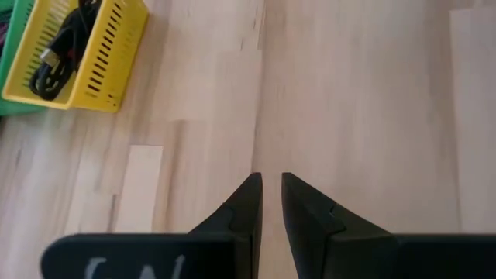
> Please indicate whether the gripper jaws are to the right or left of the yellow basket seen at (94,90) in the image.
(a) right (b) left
(a)
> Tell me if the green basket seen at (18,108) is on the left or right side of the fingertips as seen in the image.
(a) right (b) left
(b)
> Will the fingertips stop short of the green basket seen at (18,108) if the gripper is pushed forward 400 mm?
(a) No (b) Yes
(a)
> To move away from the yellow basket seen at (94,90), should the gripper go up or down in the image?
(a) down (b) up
(a)
